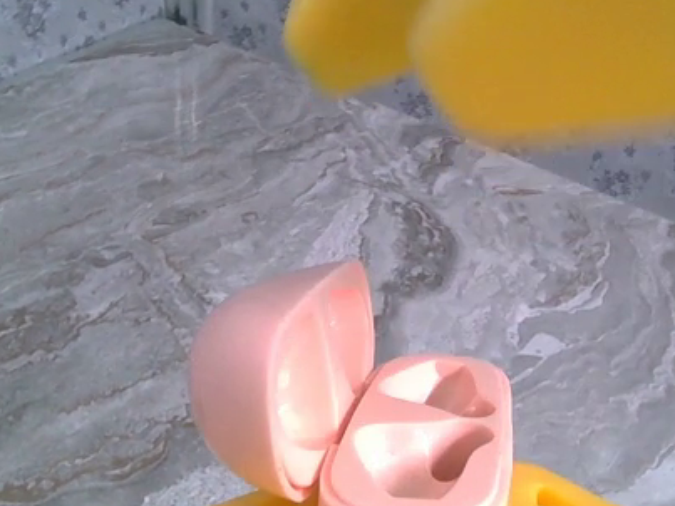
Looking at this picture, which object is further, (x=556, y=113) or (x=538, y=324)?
(x=538, y=324)

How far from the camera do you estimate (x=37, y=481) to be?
0.33 meters

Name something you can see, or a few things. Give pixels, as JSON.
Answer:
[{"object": "lid", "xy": [273, 374]}]

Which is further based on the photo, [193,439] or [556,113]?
[193,439]

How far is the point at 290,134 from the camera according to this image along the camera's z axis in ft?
1.99

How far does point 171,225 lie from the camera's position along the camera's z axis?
0.49 metres

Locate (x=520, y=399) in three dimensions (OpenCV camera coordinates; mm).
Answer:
(116, 93, 407)

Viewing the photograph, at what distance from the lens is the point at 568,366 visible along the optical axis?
0.43 m

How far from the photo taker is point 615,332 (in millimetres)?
465

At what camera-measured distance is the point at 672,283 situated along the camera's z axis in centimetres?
51.8

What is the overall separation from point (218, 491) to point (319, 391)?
0.29 meters

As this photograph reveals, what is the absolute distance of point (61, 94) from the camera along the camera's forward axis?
1.975 feet

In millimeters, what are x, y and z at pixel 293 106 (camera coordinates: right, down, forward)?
(-41, -142, 648)

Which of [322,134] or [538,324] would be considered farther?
[322,134]

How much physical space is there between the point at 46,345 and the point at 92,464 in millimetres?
87

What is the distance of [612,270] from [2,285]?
1.454 ft

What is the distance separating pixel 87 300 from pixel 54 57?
36.3 cm

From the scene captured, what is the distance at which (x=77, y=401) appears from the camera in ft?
1.20
